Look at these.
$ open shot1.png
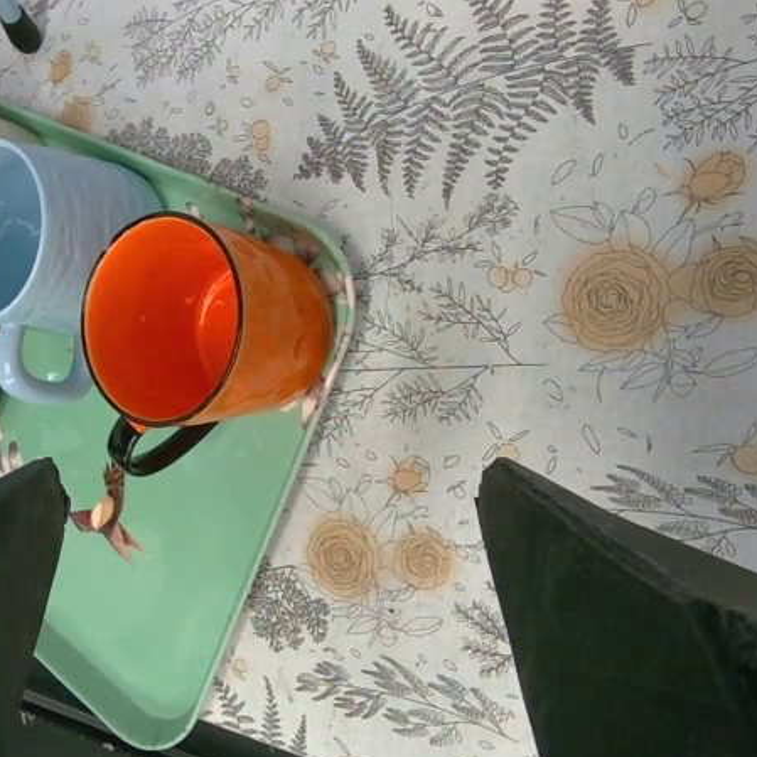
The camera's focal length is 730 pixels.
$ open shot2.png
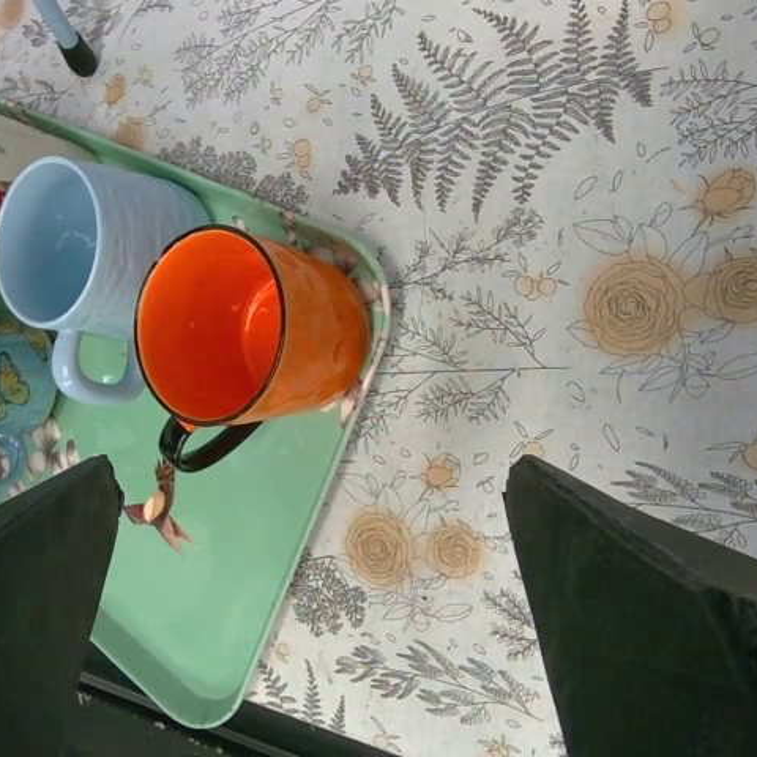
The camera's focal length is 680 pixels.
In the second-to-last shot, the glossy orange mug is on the left.
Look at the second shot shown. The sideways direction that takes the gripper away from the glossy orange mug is right.
